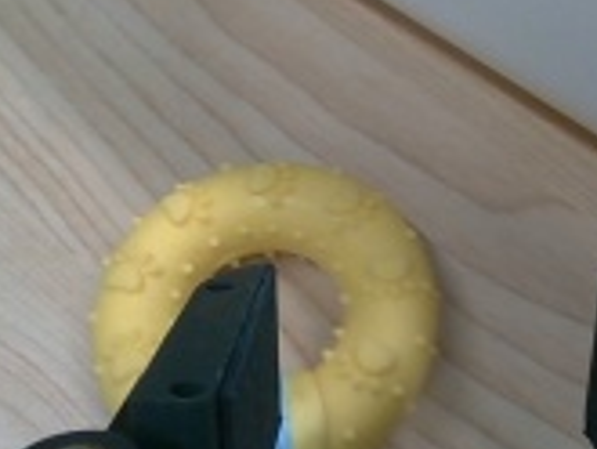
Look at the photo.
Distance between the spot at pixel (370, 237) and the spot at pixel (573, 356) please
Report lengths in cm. 5.0 cm
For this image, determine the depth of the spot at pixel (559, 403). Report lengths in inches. 6.0 in
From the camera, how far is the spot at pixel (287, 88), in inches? 7.8 in
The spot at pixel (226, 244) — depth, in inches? 6.5 in
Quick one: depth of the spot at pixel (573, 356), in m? 0.157 m
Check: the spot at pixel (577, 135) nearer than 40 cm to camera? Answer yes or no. yes
